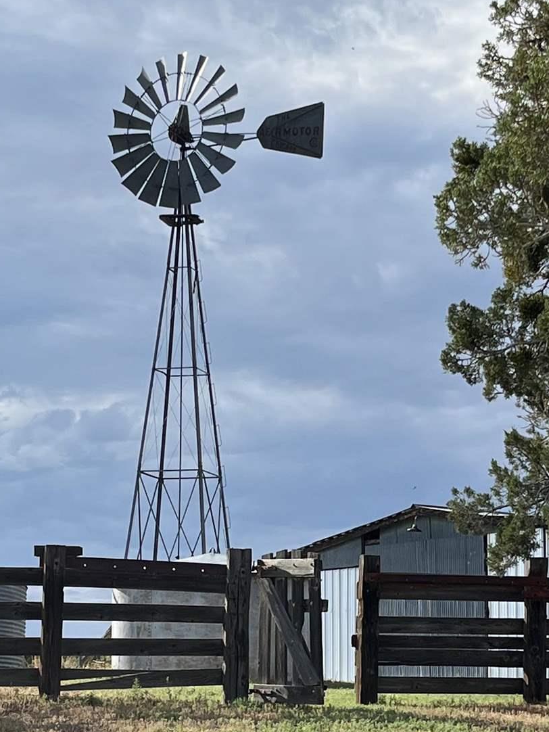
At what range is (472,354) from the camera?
17822 mm

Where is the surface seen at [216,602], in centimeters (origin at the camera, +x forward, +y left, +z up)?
(2067, 93, -379)

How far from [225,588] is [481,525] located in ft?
16.0

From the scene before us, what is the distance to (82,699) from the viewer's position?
1632 centimetres

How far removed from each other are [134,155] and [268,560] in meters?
13.0

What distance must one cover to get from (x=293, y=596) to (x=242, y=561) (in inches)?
71.5

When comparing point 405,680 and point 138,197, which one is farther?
point 138,197

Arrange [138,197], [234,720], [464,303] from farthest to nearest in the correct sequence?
[138,197], [464,303], [234,720]

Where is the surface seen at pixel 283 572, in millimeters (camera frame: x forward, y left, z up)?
(18550, -126, -2962)

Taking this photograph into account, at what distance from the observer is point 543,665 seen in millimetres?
18614

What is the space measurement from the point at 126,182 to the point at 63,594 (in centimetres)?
1412

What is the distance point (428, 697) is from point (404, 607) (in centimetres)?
618

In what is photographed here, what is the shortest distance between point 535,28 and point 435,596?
1029 centimetres

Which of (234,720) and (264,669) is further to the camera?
(264,669)

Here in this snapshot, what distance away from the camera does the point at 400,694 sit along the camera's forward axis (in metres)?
20.7

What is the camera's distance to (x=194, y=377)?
27.2m

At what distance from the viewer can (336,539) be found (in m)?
30.9

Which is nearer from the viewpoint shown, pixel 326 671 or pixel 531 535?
pixel 531 535

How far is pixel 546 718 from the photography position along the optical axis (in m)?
16.6

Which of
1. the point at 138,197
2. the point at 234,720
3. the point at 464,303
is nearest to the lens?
the point at 234,720

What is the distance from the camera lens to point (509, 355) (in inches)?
687

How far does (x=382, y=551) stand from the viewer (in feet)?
96.6

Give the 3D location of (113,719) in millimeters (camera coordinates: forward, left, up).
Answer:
(14751, 1864, -4060)
